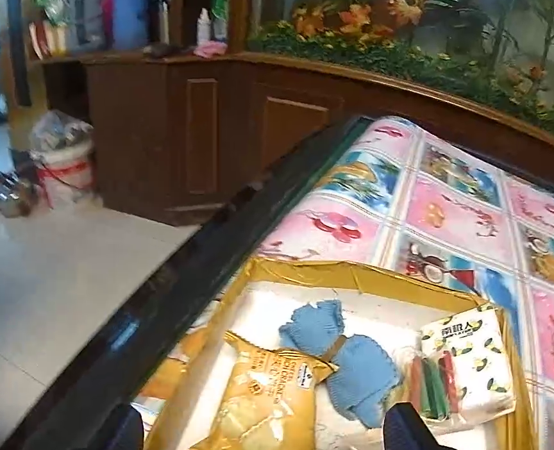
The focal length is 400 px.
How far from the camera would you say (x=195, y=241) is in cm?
35.2

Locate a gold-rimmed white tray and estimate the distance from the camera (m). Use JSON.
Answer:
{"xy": [346, 270], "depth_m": 0.261}

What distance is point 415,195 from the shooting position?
18.04 inches

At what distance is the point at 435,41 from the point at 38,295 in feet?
5.54

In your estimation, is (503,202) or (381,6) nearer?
(503,202)

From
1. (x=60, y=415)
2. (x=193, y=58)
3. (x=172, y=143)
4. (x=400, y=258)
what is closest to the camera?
(x=60, y=415)

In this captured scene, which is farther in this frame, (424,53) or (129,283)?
(129,283)

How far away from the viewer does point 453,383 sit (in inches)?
7.71

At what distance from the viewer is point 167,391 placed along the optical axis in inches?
8.43

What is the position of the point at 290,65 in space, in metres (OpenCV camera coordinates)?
(0.051, -0.571, 1.324)

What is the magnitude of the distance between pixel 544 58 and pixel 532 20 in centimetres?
13.8

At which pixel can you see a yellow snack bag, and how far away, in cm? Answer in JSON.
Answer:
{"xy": [263, 416], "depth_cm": 17.6}

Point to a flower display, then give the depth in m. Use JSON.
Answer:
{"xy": [474, 13], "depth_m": 1.082}

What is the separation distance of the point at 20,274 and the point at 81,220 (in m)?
0.42

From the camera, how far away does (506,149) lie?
1178 millimetres

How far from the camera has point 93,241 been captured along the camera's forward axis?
1.58 m

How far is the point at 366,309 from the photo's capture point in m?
0.26

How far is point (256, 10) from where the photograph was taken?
4.438 feet

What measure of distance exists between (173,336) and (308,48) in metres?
1.31

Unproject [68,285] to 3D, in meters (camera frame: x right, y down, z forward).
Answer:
(-0.790, 0.202, 1.342)

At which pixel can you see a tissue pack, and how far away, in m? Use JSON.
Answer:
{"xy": [467, 365], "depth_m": 0.201}
